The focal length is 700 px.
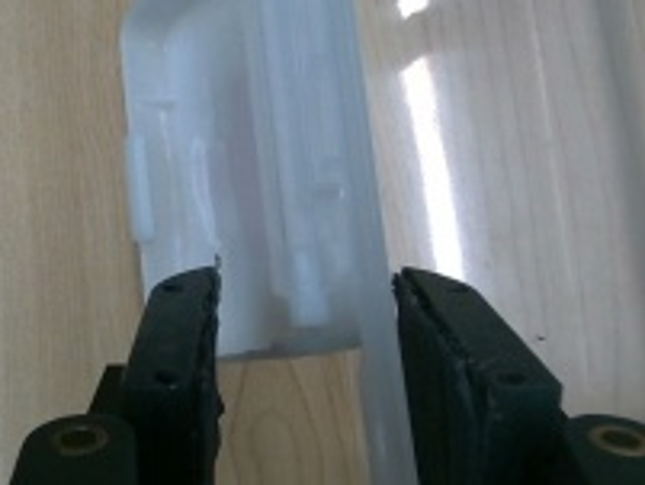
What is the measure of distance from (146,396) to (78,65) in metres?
0.139

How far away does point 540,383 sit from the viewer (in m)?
0.073

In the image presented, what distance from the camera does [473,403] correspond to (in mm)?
75

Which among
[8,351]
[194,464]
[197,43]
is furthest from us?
[8,351]

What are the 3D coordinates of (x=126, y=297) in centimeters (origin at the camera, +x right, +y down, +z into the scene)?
(-5.1, 1.4, 17.6)

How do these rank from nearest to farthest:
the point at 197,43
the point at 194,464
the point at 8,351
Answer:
the point at 194,464 → the point at 197,43 → the point at 8,351

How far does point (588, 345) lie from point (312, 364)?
6.9 centimetres

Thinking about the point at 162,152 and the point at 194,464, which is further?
the point at 162,152

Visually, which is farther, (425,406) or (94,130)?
(94,130)

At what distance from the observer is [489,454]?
72 millimetres

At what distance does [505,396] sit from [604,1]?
15.5cm

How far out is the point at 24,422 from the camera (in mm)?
170

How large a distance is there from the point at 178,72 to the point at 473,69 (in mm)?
90

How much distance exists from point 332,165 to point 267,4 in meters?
0.021

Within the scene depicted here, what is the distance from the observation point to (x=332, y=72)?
88 millimetres

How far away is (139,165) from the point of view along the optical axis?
0.419 ft

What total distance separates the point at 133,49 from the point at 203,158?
33 mm

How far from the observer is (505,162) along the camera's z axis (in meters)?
0.186

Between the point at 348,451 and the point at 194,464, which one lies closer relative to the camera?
the point at 194,464

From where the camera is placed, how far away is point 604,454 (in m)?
0.069

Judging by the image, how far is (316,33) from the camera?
0.289 feet

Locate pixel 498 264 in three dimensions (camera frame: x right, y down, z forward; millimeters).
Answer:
(44, 6, 182)

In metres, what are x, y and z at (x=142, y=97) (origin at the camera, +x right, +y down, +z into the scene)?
(-0.034, -0.027, 0.130)
